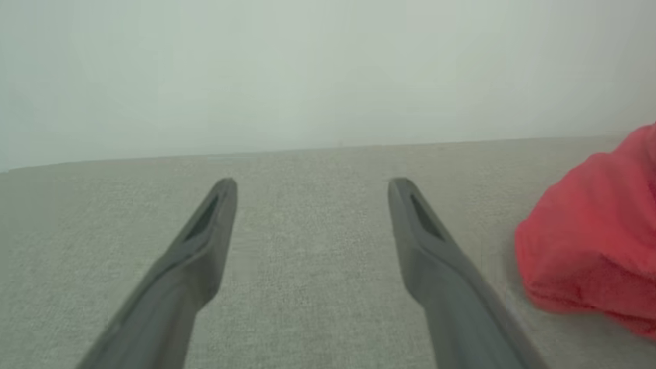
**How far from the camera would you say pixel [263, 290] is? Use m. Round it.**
About 0.24 meters from the camera.

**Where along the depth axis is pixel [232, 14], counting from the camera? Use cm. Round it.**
Close to 50 centimeters.

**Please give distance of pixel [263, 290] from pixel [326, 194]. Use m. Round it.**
The distance is about 0.12 meters.

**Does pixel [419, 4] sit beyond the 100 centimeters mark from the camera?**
Nope

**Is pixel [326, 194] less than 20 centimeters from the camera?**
Nope

